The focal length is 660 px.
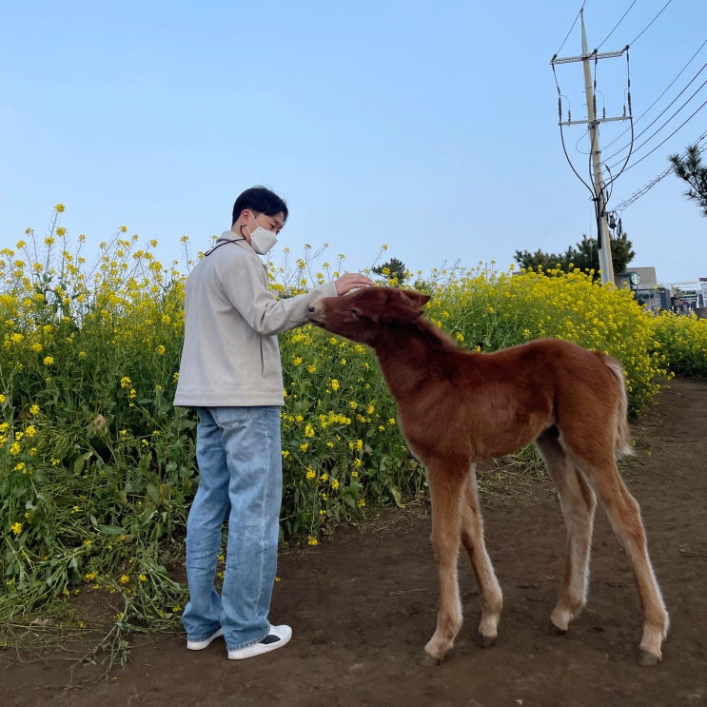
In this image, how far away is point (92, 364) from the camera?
187 inches

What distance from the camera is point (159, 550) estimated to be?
14.1 ft

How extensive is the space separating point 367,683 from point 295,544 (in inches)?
77.1

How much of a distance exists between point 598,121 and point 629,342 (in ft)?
48.4

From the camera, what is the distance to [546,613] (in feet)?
12.0

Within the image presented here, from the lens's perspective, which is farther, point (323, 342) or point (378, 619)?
point (323, 342)

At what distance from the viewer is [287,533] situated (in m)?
4.90

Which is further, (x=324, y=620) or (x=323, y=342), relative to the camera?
(x=323, y=342)

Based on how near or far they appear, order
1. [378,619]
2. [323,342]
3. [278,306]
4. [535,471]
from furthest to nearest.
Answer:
[535,471], [323,342], [378,619], [278,306]

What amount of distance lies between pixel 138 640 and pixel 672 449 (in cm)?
645

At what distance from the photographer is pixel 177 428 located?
175 inches

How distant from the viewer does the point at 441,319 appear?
6848 mm

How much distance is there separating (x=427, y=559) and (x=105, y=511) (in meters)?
2.21

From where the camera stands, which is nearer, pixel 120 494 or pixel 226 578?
pixel 226 578

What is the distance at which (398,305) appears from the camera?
323 centimetres

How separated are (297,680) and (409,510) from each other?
268 cm

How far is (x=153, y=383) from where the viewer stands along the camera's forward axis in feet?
16.0

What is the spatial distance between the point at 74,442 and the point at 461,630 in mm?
2808

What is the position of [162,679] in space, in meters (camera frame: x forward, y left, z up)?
(3.08, 0.90, -1.53)

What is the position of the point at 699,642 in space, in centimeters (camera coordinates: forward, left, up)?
(319, -168, -141)

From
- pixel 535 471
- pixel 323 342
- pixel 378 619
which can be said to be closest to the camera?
pixel 378 619

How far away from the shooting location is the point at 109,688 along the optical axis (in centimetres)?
302

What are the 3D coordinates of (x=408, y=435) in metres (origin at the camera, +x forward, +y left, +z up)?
(3.28, -0.28, -0.41)
